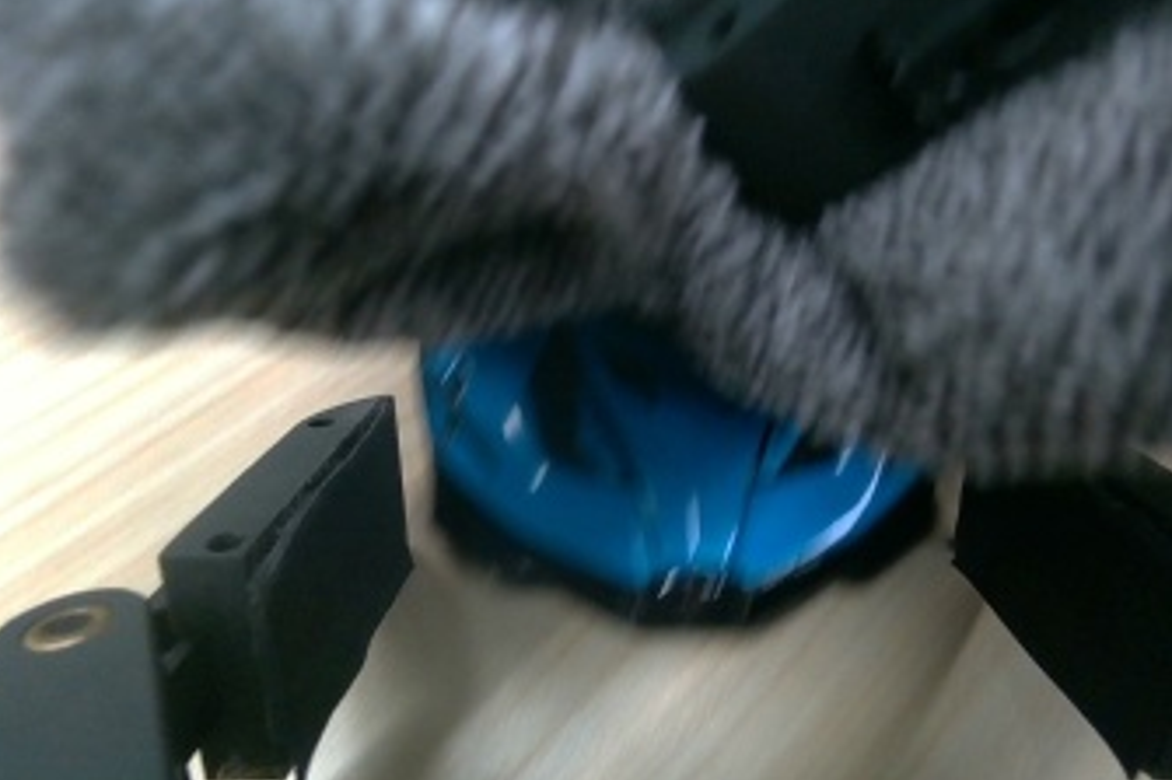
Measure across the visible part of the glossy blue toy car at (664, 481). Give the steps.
Real size ≈ 6.4 cm
Opposite edges: (424, 397), (880, 558)
Size in the image = √((880 - 424)² + (558 - 397)²) = 484 px
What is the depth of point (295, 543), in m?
0.066
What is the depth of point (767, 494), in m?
0.081
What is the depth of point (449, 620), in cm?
9.9
